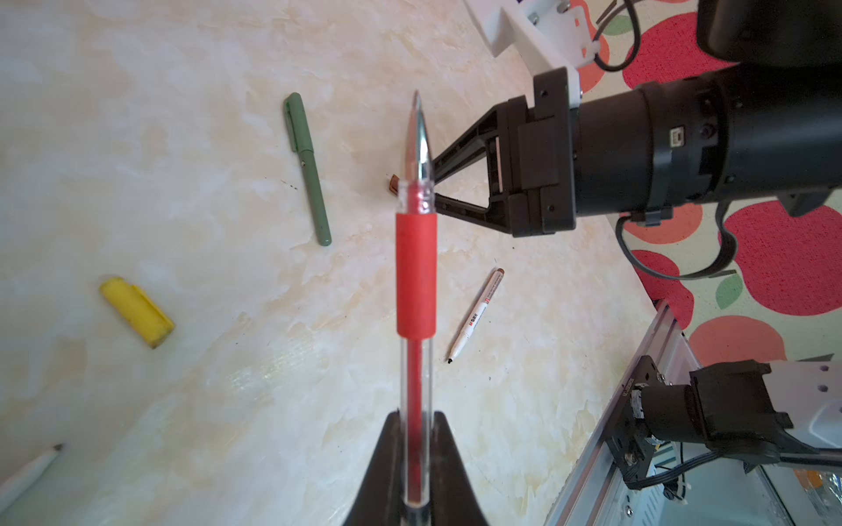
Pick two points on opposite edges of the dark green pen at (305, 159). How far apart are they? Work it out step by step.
True size ≈ 13.6 cm
Opposite edges: (290, 95), (325, 245)
Apparent size = √((325 - 290)² + (245 - 95)²) = 154 px
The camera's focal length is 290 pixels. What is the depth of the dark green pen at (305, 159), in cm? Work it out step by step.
Distance = focal length · true size / apparent size = 290 · 13.6 / 154 = 25.6 cm
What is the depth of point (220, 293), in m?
0.194
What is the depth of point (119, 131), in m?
0.194
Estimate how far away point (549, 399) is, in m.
0.329
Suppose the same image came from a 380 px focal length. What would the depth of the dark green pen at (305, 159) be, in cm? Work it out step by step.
Distance = focal length · true size / apparent size = 380 · 13.6 / 154 = 33.6 cm
